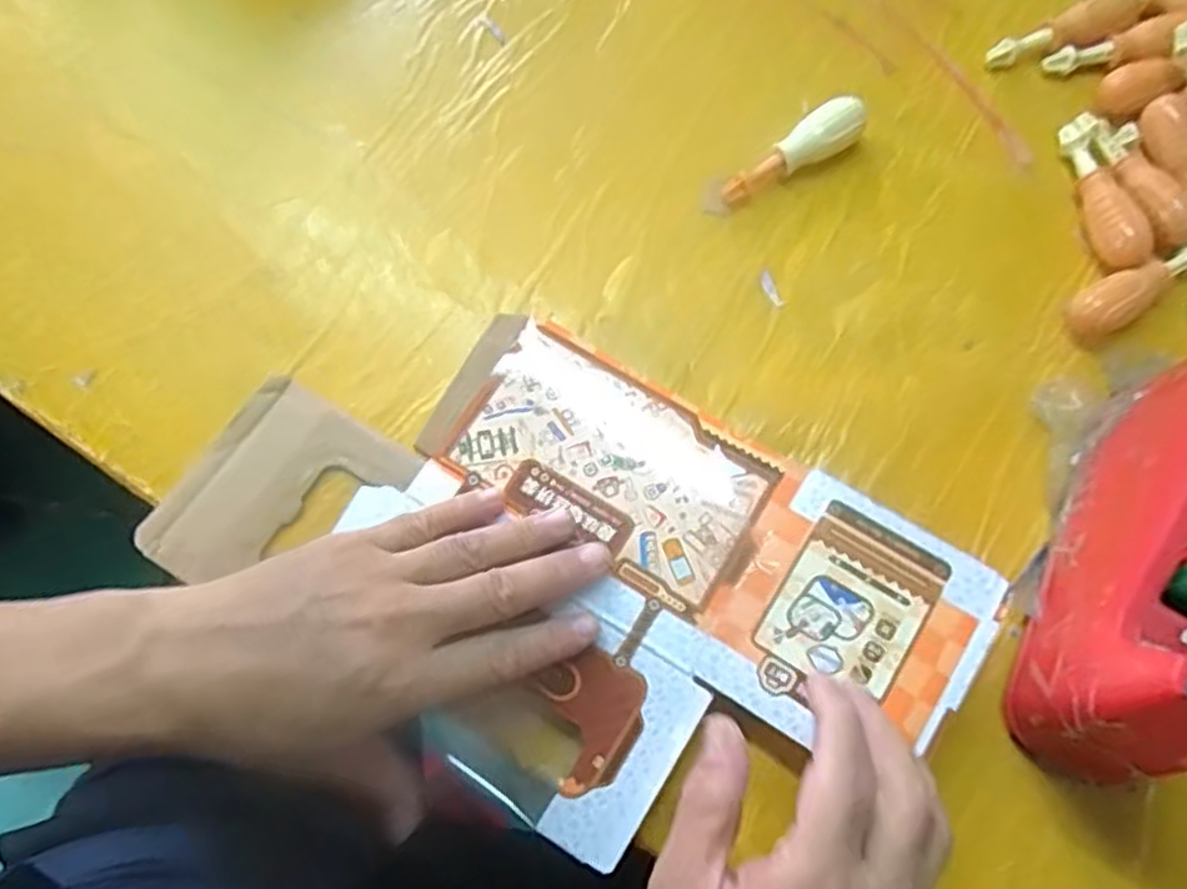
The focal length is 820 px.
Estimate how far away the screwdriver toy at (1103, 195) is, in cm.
46.6
